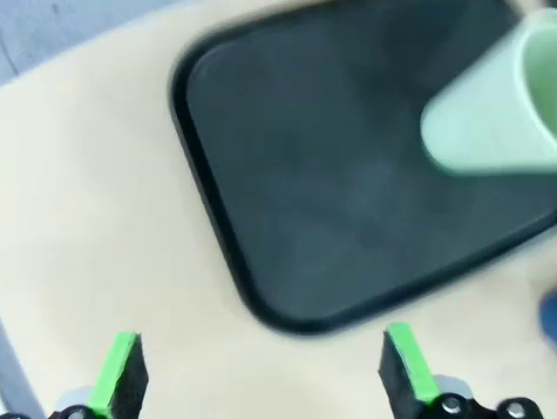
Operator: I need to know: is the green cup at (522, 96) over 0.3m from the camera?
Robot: No.
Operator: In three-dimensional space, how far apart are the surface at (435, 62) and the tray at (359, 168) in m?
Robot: Roughly 0.122m.
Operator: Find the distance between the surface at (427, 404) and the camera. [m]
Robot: Roughly 0.100m.
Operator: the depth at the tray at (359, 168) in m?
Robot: Roughly 0.336m.
